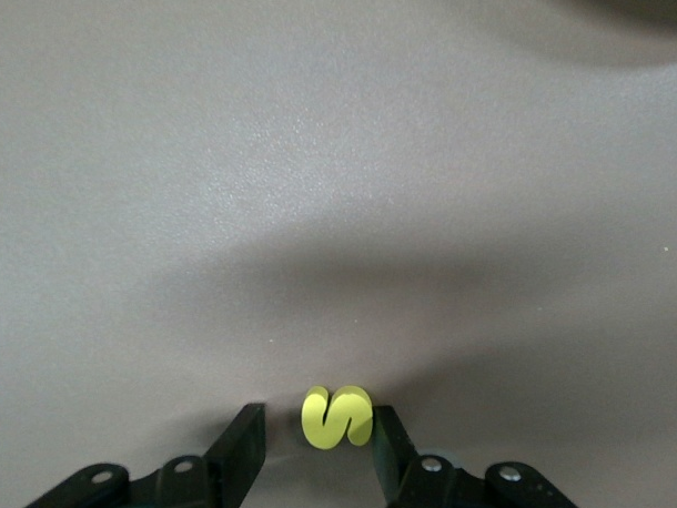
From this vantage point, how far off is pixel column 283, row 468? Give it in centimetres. 15.5 cm.
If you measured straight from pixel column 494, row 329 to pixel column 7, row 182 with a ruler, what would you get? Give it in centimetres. 17.8 cm.
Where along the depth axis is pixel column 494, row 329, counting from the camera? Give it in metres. 0.149 m.
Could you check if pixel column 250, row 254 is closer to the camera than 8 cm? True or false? False.
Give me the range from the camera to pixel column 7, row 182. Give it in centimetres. 15.0 cm.
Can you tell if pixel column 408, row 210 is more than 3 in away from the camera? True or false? True.
